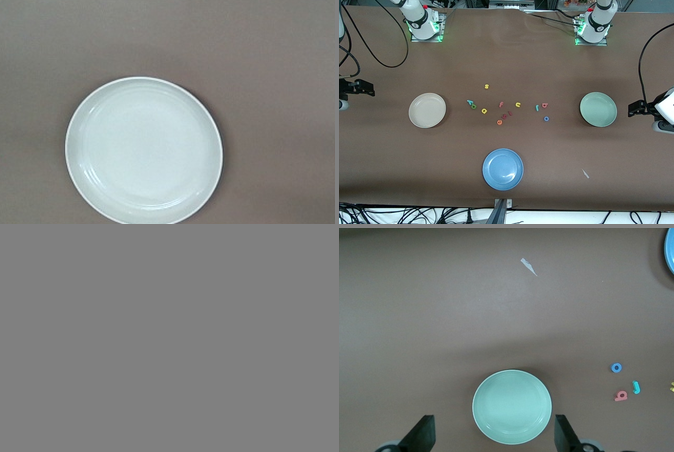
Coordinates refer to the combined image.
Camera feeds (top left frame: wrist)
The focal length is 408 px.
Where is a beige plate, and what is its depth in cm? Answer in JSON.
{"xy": [144, 152], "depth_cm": 53.0}
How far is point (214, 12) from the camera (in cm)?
49.0
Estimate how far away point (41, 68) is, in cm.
51.0
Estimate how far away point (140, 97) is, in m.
0.508
